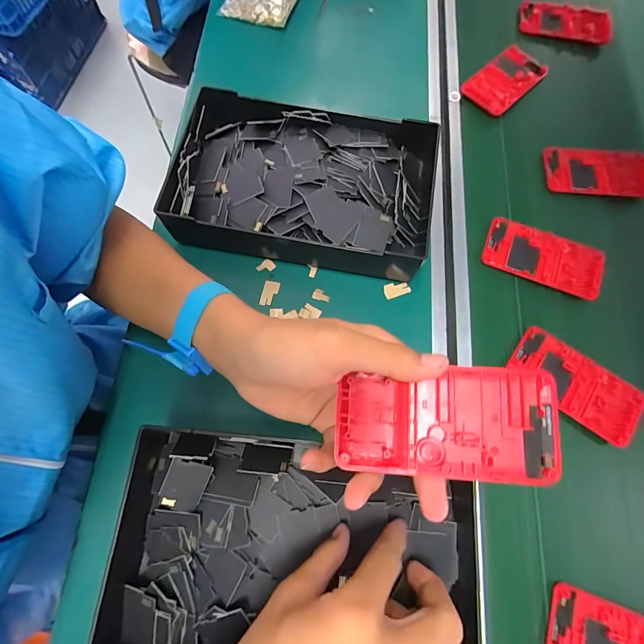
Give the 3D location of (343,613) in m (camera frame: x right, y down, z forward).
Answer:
(0.011, 0.152, 0.187)

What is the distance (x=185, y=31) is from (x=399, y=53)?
416 millimetres

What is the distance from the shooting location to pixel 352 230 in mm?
338

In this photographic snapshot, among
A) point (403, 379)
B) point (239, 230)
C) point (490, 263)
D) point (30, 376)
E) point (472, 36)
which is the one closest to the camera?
point (403, 379)

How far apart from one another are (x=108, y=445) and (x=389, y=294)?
0.302 meters

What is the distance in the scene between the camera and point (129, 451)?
322mm

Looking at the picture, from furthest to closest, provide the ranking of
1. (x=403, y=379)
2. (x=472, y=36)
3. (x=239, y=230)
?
(x=472, y=36), (x=239, y=230), (x=403, y=379)

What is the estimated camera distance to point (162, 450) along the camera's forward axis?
0.305 meters

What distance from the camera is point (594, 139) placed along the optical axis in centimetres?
48.3

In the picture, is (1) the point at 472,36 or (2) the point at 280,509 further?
(1) the point at 472,36

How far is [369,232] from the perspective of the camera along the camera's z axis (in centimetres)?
33.6

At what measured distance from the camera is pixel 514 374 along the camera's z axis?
202 millimetres

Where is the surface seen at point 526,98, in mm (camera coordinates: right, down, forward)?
(264, -289, 464)

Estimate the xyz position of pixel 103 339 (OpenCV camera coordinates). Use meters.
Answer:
(-0.245, 0.020, 0.404)

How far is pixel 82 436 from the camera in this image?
0.354 m

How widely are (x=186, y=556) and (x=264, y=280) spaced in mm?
246

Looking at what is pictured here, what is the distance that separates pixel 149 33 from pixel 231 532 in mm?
874

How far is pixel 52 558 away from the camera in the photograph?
1.077 feet

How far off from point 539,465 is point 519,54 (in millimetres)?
546

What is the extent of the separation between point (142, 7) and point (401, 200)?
697 millimetres

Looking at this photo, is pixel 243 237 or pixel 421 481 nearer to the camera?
pixel 421 481

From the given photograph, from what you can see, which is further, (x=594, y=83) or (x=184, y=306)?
(x=594, y=83)

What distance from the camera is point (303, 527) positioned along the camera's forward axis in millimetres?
279
